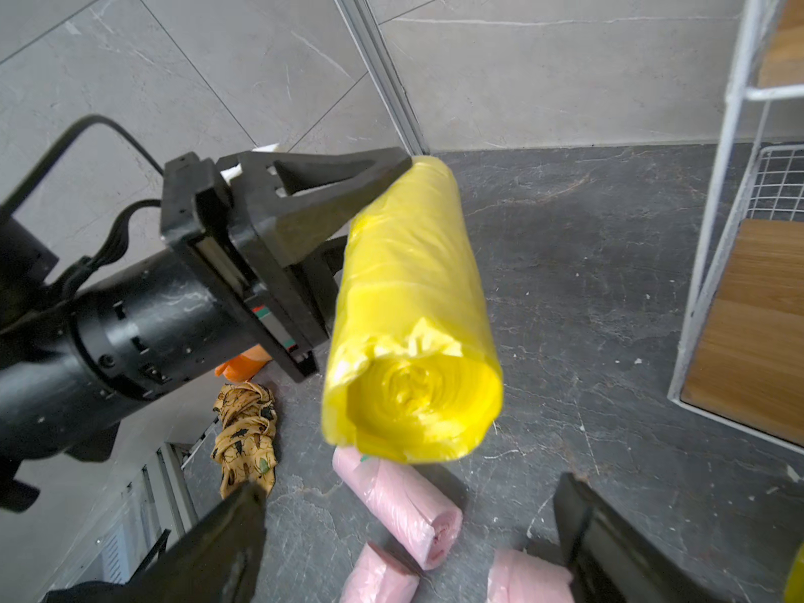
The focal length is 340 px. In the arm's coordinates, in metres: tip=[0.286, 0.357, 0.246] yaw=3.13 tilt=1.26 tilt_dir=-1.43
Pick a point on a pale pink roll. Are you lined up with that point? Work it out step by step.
Pale pink roll: pixel (413, 509)
Where the gripper would land if lowered straight down: (544, 581)
Gap right in the picture: about -0.094 m
Gap up in the picture: about 0.047 m
Picture right, in the arm's axes = (cos(yaw), sin(yaw)) = (cos(3.13), sin(3.13)) = (-1.000, 0.012)
Picture up, in the arm's axes = (-sin(yaw), cos(yaw)) = (-0.012, -1.000)
Move = gap right * picture right + gap up * picture up = -0.094 * (-1.000, 0.012) + 0.047 * (-0.012, -1.000) = (0.093, -0.048) m
Target = tip + move = (0.286, 0.357) + (0.093, -0.048) = (0.379, 0.309) m
Length of the move = sqrt(0.093^2 + (-0.048)^2) = 0.105 m
Lined up (within 0.02 m)? 0.105 >= 0.02, so no
